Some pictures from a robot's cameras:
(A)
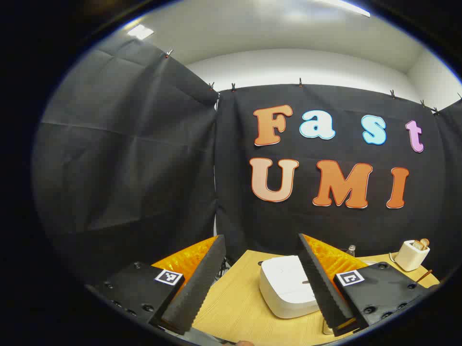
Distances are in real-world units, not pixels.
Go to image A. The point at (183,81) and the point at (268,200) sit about 99.2 centimeters from each other.
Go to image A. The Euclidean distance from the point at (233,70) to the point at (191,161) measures 96.1 centimeters.
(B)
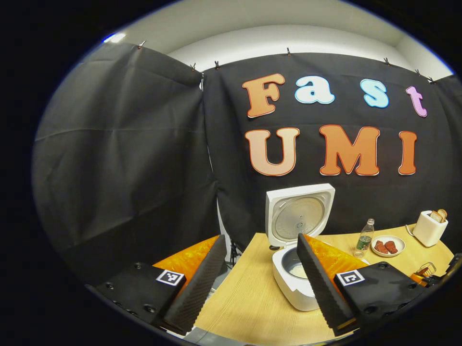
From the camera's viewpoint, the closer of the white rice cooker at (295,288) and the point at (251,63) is the white rice cooker at (295,288).
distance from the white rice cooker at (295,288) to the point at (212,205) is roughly 78.7 centimeters
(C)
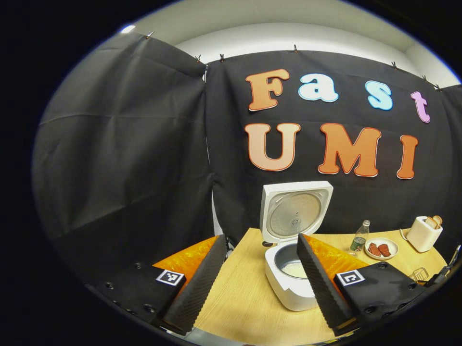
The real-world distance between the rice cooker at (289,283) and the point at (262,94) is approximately 96.1 centimeters.
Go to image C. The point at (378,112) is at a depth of 46.2 centimeters.
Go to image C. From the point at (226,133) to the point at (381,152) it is 89.7 centimeters.
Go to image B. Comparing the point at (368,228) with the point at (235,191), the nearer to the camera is the point at (368,228).
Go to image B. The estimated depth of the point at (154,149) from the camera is 65.5 centimeters.
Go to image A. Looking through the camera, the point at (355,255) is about 58.6 centimeters away.
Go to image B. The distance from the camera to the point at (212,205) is 100.0 centimeters.
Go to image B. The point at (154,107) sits 65.0 centimeters from the camera.
